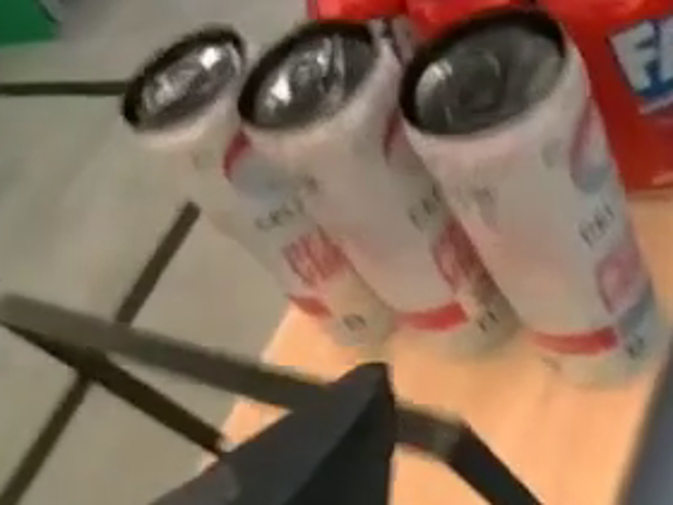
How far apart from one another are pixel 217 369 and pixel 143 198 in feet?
7.19

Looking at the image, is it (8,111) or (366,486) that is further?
(8,111)

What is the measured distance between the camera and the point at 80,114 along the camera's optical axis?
2980 millimetres

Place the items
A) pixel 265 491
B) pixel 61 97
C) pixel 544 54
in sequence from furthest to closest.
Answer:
pixel 61 97
pixel 544 54
pixel 265 491

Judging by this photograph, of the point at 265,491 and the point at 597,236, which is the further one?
the point at 597,236

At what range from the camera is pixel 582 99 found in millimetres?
234

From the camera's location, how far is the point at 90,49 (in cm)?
301.2

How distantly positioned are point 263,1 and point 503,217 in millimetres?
2466

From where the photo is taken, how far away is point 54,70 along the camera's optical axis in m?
3.05

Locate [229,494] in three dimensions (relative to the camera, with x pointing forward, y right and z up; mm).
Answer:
(71, -9, -21)

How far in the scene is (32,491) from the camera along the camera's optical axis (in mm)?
1886

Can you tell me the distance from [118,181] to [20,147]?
0.71m

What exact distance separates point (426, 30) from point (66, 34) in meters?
3.16

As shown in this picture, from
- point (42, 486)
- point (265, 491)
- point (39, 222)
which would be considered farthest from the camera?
point (39, 222)

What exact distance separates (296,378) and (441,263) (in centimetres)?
10.6

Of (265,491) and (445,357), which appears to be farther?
(445,357)

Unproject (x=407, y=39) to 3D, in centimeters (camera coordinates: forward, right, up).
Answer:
(35.5, 3.3, 9.6)

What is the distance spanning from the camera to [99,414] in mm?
1954

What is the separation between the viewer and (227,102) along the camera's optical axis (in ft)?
1.01

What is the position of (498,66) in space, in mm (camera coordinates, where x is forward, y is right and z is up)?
(238, 51, 58)

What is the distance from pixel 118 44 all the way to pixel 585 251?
2860mm

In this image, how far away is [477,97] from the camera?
234mm

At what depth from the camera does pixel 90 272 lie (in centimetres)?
227.0
